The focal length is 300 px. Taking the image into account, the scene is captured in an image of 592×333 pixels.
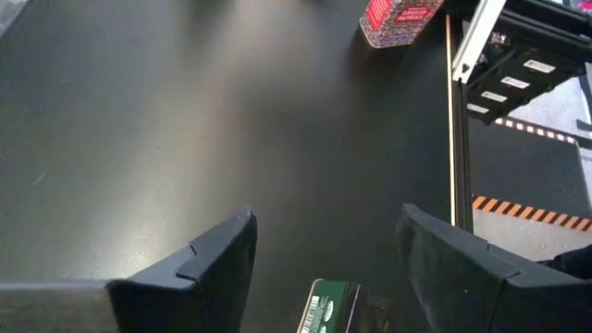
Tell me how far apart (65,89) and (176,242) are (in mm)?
171

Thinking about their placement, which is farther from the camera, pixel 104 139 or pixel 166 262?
pixel 104 139

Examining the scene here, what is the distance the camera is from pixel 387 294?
0.880ft

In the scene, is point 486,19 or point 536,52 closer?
point 486,19

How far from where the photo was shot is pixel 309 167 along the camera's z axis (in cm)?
29.0

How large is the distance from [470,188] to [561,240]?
146.0 cm

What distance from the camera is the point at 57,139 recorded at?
24.9 cm

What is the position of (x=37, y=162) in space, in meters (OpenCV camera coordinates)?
(-0.212, -0.006, 0.240)

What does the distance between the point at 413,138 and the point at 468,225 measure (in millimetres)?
106

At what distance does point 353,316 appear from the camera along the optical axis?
0.18 m

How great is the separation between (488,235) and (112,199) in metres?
1.42

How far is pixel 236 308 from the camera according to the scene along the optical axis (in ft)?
0.27

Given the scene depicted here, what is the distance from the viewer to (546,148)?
4.887 feet

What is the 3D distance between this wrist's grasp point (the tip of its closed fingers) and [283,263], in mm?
162

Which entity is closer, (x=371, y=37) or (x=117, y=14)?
(x=117, y=14)

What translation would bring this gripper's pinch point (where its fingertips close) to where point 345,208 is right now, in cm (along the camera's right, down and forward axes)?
(3.4, 1.8, 17.6)

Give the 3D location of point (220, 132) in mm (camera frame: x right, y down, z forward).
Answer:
(-74, -35, 282)

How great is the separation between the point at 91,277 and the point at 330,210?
200 mm

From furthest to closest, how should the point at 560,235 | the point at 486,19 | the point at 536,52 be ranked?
the point at 560,235
the point at 536,52
the point at 486,19

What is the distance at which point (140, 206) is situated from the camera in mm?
247

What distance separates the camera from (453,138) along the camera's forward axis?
0.34 m

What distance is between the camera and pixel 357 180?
0.30 metres

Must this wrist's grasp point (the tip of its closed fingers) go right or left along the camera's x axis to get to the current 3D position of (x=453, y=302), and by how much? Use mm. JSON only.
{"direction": "right", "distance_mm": 28}

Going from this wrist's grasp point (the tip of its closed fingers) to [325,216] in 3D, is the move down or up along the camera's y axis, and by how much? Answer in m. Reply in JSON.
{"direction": "down", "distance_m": 0.025}

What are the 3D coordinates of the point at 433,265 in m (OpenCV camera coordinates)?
(0.037, 0.026, 0.082)

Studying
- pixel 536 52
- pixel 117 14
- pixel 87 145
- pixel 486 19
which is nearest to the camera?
pixel 87 145

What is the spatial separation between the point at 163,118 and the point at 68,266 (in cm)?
13.9
